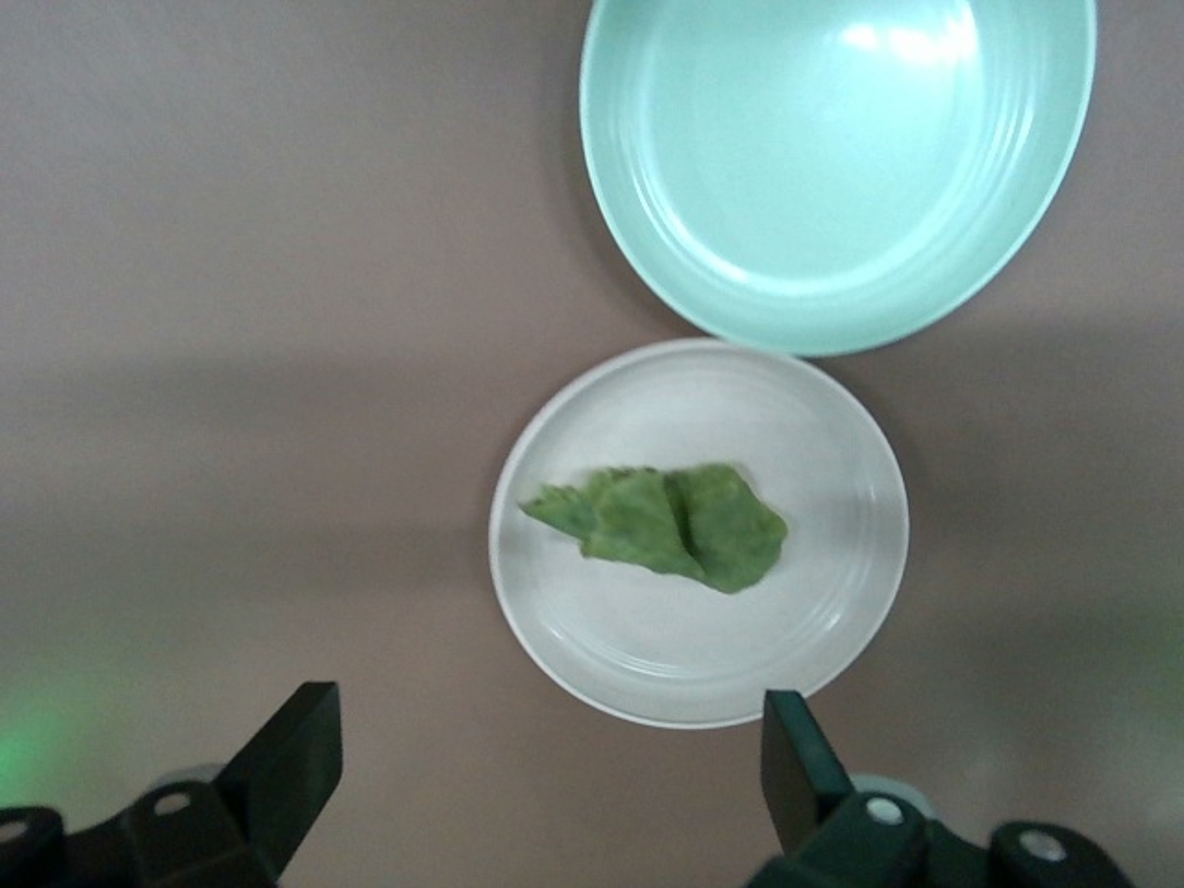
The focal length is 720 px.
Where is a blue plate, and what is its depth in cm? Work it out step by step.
Position in the image: (820, 171)
Edge pixels: (591, 177), (1060, 177)
Apparent size = 1060 − 591 = 469 px
Physical size ≈ 18.7 cm
Depth = focal length × physical size ÷ apparent size = 720 × 18.7 ÷ 469 = 28.7 cm
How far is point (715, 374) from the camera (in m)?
0.327
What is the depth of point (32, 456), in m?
0.348
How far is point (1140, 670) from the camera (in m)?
0.391
